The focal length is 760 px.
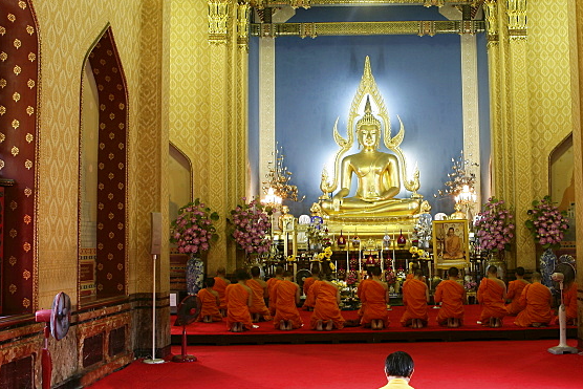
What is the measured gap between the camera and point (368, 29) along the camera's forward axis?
1780cm

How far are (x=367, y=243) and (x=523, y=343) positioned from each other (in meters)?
7.33

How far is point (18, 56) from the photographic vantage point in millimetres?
6494

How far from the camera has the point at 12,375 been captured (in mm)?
6059

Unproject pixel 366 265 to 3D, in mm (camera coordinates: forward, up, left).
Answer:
(15309, -1451, -1531)

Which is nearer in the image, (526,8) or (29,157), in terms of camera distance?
(29,157)

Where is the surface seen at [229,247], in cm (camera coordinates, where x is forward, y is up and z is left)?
(1459, -102, 116)

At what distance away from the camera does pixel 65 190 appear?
7219 mm

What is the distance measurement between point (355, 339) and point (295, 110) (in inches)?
374

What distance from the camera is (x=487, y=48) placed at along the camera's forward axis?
16.1 m

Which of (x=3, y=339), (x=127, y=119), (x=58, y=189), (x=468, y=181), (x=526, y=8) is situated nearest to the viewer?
(x=3, y=339)

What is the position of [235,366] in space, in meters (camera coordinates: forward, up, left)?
(8.56, -1.92, 0.61)

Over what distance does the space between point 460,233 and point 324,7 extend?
26.5 ft

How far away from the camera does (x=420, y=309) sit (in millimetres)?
10912

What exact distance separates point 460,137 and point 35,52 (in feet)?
44.9

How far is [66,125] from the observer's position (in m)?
7.23

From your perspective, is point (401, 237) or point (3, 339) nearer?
point (3, 339)

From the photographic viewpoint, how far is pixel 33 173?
6497 mm

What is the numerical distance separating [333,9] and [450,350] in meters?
12.3

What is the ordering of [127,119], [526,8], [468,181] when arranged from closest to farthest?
[127,119]
[526,8]
[468,181]

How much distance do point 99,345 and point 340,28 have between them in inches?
463

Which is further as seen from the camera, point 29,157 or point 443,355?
point 443,355

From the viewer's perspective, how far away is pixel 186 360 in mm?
8928
